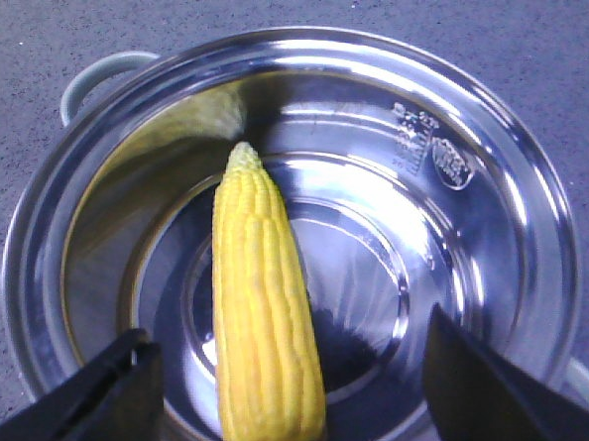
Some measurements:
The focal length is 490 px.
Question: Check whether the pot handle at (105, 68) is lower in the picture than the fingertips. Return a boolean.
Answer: False.

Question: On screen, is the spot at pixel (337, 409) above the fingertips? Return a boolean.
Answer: False.

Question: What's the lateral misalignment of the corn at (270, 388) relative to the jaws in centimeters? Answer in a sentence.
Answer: Seen from the wrist camera, the corn at (270, 388) is offset from the fingertips by 0.7cm left.

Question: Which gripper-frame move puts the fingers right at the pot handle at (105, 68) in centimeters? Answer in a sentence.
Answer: Reaching the pot handle at (105, 68) means the fingers travel 10.2cm left, 5.7cm up and 19.0cm forward.

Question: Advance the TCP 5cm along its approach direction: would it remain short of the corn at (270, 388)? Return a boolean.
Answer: True

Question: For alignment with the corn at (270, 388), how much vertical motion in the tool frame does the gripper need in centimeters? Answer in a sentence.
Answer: On the wrist cam picture, the corn at (270, 388) is away from where the fingers aim, vertically, by 6.5cm down.

